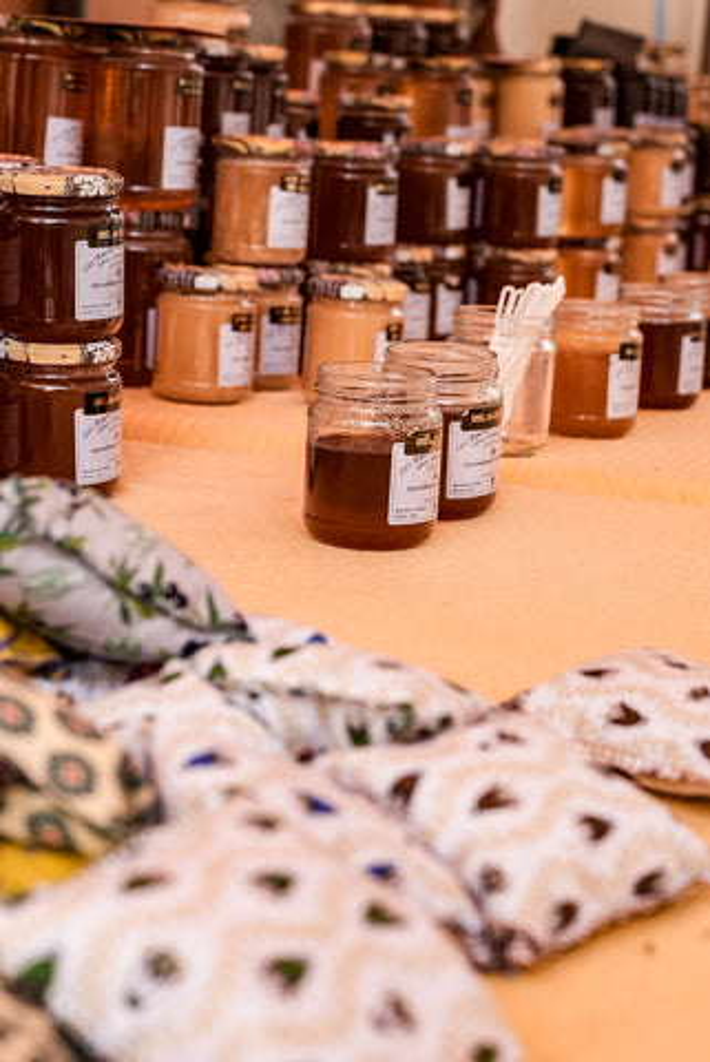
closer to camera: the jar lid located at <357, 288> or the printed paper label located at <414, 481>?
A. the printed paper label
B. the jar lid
A. the printed paper label
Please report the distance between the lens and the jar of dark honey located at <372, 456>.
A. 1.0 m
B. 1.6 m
B. 1.6 m
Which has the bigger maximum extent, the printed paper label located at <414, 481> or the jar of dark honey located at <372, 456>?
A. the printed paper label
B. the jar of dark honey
B. the jar of dark honey
